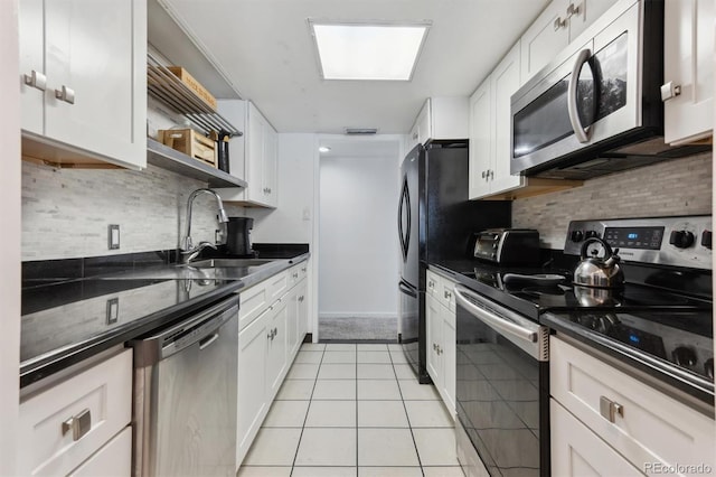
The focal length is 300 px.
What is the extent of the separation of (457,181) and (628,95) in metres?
1.37

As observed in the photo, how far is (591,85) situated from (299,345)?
261cm

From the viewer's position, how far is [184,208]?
2014mm

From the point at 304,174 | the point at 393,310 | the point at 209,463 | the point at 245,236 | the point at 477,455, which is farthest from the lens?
the point at 393,310

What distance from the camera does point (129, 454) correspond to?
0.71 meters

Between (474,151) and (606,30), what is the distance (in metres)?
1.16

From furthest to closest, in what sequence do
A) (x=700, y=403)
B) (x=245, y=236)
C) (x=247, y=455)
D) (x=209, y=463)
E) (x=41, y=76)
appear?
(x=245, y=236)
(x=247, y=455)
(x=209, y=463)
(x=41, y=76)
(x=700, y=403)

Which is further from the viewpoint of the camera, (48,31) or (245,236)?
(245,236)

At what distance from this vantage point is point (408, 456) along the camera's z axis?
152cm

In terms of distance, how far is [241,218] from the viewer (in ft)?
7.89

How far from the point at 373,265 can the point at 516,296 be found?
10.4ft

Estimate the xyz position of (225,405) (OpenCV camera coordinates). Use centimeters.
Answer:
(-50, 62, 113)

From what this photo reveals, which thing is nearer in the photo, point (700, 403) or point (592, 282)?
point (700, 403)

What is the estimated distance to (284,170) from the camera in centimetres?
320

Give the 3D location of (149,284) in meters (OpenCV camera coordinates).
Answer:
(-0.80, 0.18, 1.15)

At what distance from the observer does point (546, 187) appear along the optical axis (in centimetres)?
167

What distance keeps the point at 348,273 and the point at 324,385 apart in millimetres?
2041

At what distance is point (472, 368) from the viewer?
1320 mm

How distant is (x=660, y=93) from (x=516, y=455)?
1133 mm

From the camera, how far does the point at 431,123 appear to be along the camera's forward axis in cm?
228

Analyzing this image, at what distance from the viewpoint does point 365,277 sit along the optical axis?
13.6 feet

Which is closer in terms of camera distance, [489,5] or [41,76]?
[41,76]

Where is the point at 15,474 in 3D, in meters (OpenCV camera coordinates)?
(-0.48, 0.33, 0.42)
